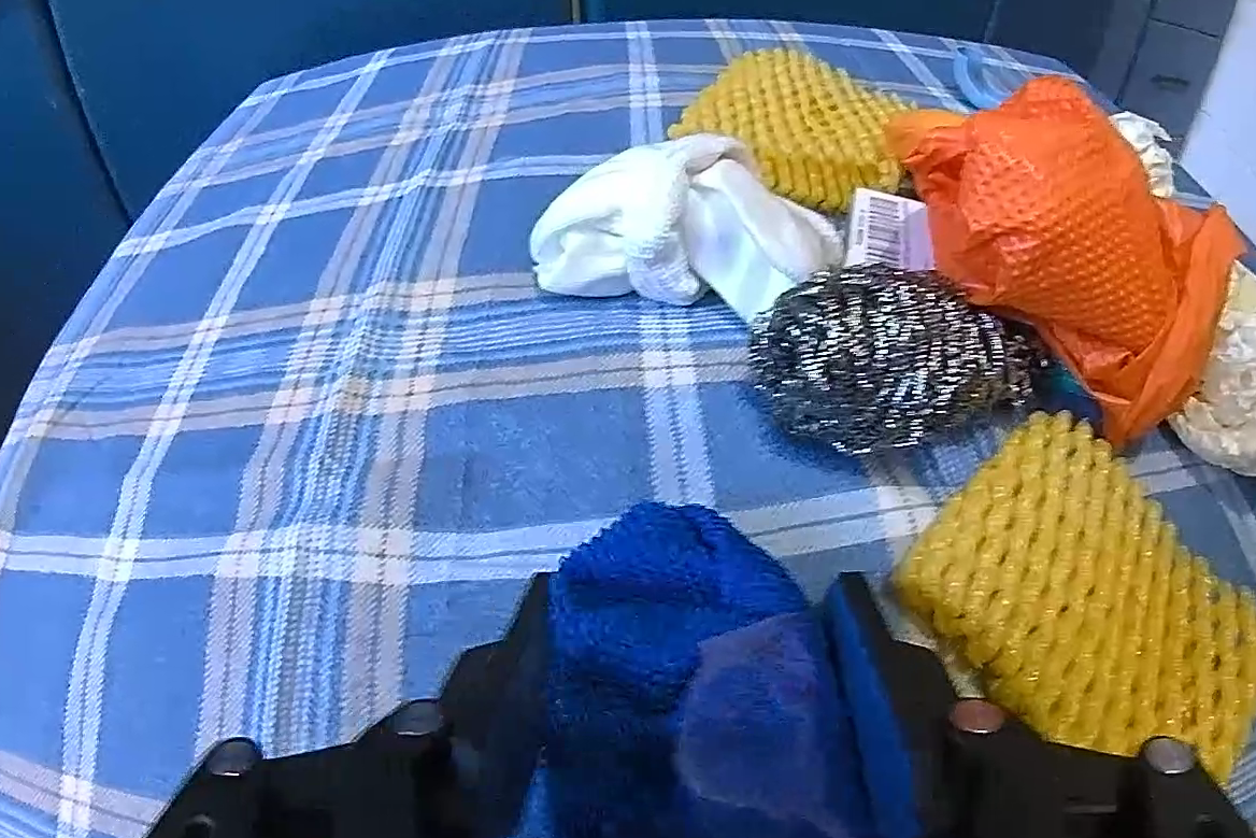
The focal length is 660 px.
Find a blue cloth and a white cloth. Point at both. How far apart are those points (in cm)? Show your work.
Blue cloth: pixel (291, 463), depth ≈ 14.3 cm
White cloth: pixel (668, 219), depth ≈ 16.1 cm
Offset across the image ≈ 11.3 cm
Depth offset = 16.1 - 14.3 = 1.8 cm
Distance = sqrt(offset across the image^2 + depth offset^2) = sqrt(11.3^2 + 1.8^2) = 11.4 cm
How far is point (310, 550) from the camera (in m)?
0.129
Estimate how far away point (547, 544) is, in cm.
13.5
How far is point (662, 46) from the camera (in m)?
0.309
